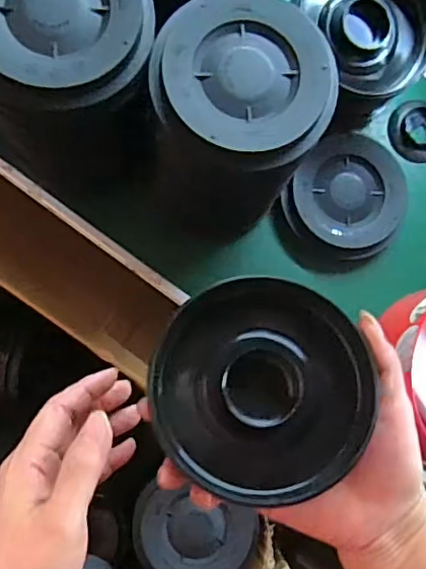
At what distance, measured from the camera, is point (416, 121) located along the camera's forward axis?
1.940ft

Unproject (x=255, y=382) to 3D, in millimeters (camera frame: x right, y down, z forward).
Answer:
(24, 57, 330)

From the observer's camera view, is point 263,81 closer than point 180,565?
Yes

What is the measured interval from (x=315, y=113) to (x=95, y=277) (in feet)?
0.977

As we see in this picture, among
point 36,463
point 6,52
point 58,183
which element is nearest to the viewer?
point 36,463

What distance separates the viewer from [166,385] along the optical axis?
1.066 ft

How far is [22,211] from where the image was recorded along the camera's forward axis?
587mm

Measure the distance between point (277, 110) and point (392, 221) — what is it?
0.220 m

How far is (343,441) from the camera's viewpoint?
32.4 centimetres

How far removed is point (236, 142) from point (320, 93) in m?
0.063

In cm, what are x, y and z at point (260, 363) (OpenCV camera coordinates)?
(2.7, 4.6, 33.1)

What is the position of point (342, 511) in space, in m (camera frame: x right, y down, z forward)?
(0.074, 0.130, 0.327)

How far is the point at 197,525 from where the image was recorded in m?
0.563

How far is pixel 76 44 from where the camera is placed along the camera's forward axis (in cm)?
36.2

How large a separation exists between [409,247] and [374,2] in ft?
0.730

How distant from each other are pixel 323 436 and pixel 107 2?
29.6 cm

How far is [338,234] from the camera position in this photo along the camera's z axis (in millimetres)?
541

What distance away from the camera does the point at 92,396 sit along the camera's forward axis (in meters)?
0.353

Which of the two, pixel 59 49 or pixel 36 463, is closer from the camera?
pixel 36 463

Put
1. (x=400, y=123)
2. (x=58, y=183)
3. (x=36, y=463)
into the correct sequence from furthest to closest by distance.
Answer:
(x=400, y=123) > (x=58, y=183) > (x=36, y=463)

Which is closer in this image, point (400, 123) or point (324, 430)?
point (324, 430)

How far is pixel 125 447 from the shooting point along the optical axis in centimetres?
38.6

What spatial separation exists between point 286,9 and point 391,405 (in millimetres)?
261
